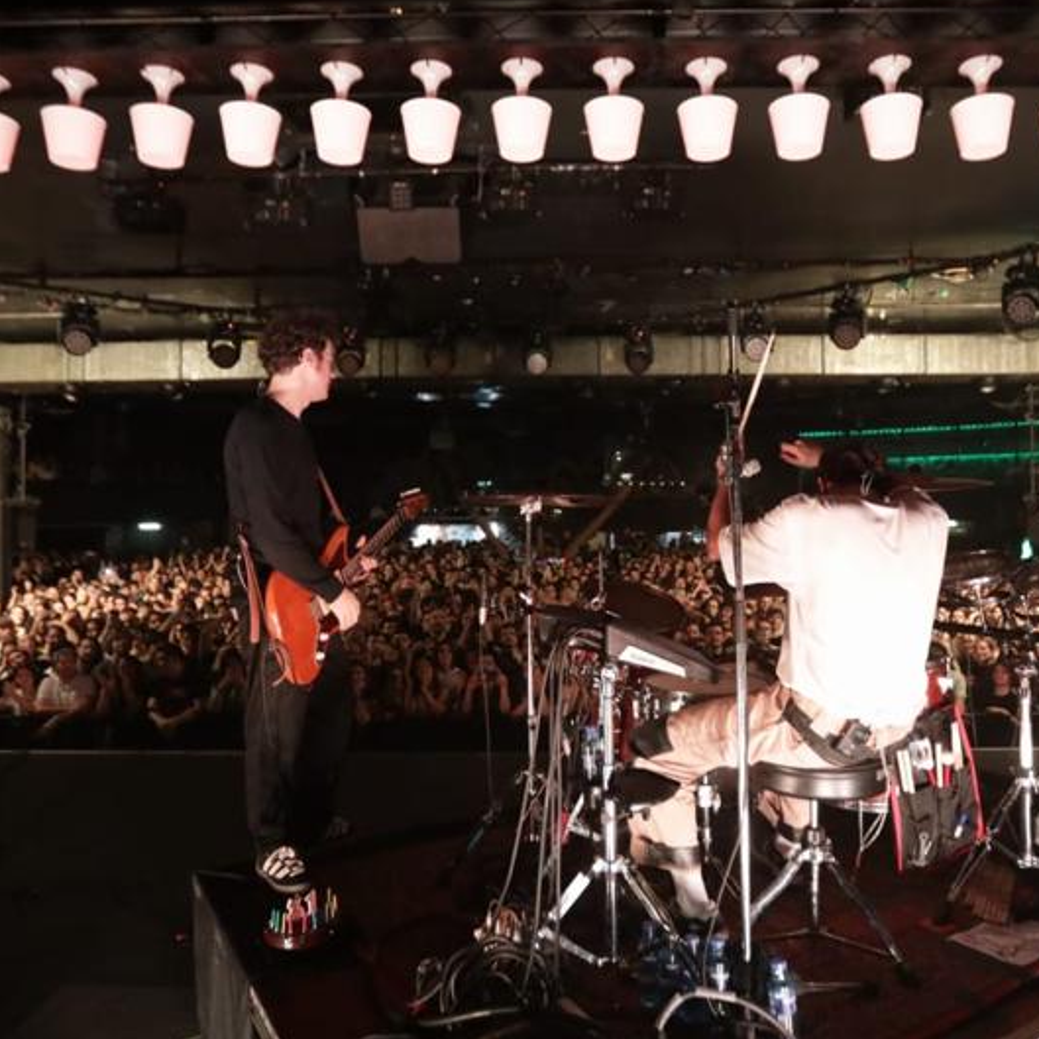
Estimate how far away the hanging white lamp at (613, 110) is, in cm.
294.9
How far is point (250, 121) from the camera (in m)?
3.037
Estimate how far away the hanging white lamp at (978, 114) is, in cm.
295.9
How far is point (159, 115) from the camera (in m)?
3.014
